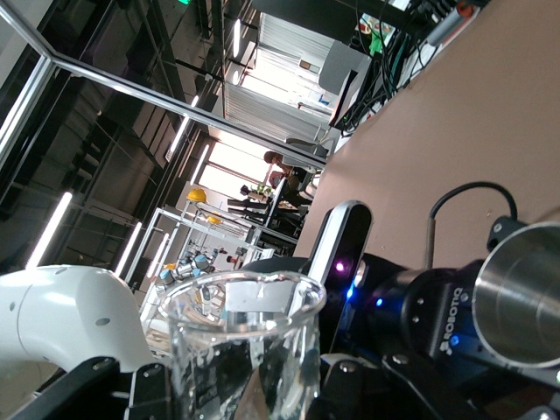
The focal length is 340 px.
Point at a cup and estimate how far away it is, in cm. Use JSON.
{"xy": [243, 327], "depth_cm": 10.0}
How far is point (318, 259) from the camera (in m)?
0.230
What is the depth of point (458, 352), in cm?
18.5
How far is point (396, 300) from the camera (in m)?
0.201
